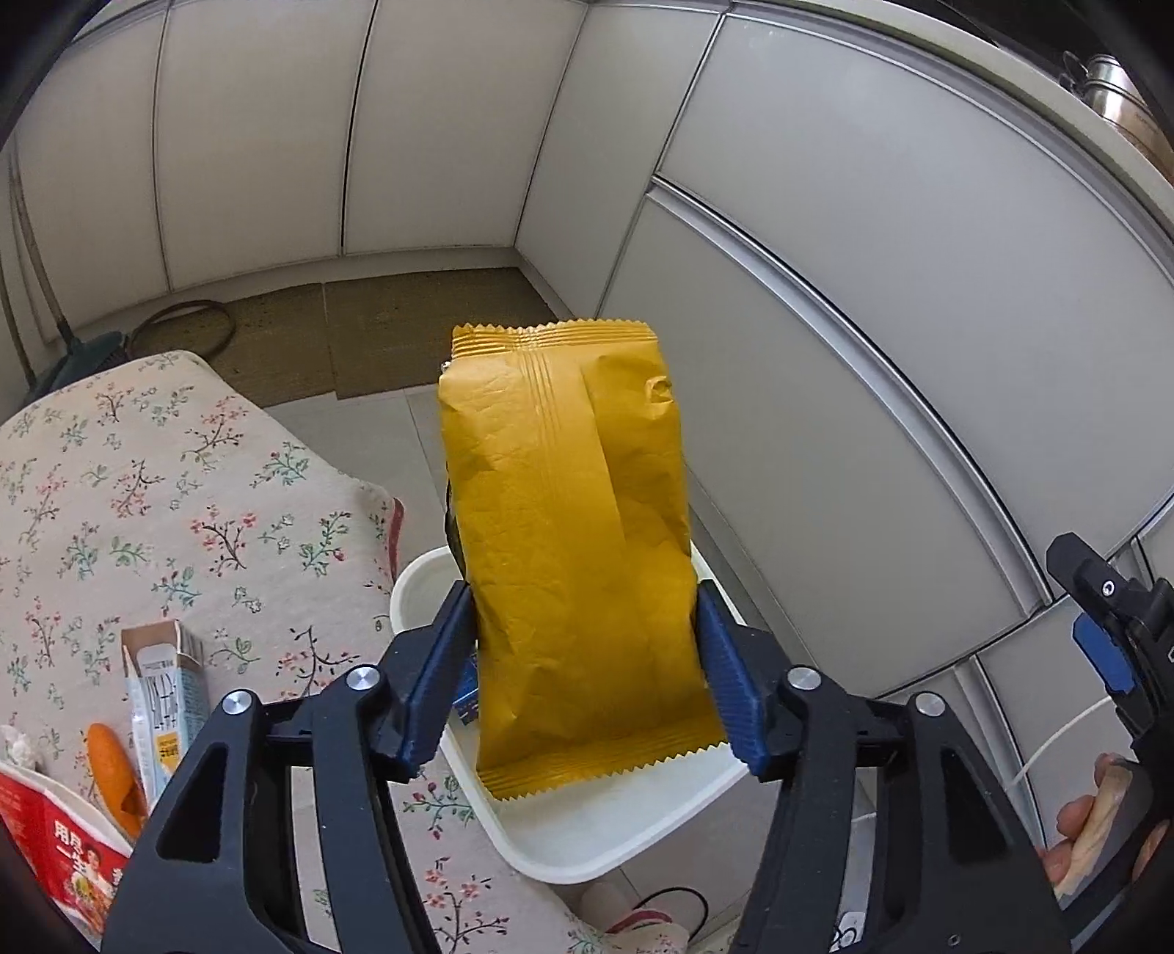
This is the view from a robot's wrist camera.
Does the yellow snack bag stretch wider than 30 mm? Return a boolean. true
